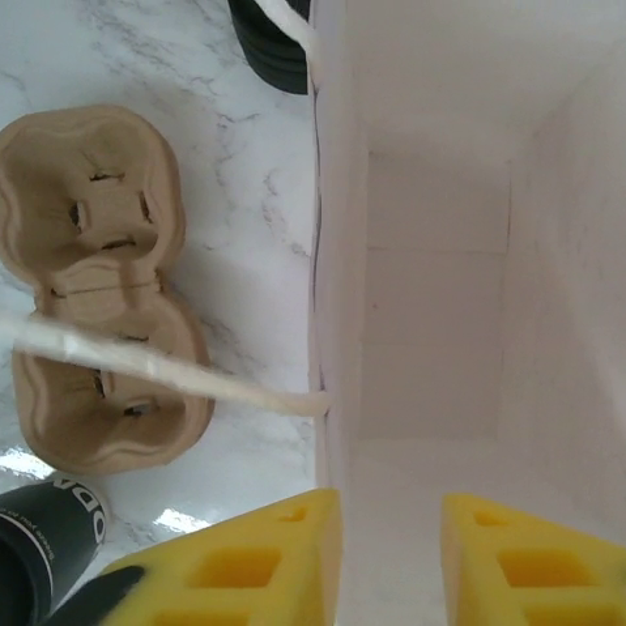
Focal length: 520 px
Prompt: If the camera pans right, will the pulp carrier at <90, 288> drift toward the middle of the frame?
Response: no

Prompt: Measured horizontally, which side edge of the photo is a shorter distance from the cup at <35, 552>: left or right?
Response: left

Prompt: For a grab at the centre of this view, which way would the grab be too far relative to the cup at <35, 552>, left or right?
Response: right

